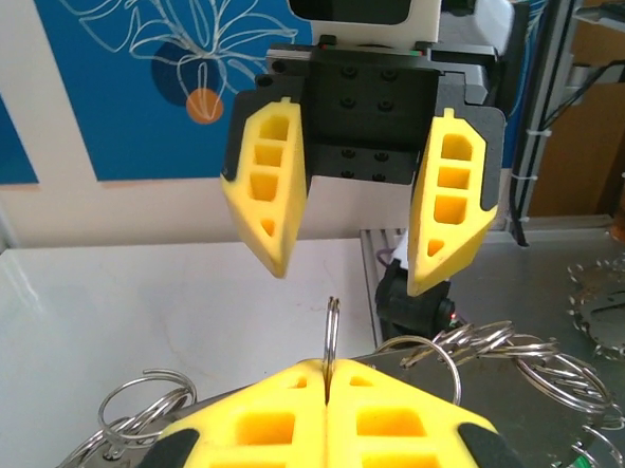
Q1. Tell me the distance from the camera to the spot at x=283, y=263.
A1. 14.7cm

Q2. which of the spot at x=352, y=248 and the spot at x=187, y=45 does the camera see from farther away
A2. the spot at x=352, y=248

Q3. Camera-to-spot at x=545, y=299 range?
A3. 63.6cm

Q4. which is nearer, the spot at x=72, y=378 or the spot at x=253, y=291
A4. the spot at x=72, y=378

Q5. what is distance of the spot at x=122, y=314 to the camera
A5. 66.2cm

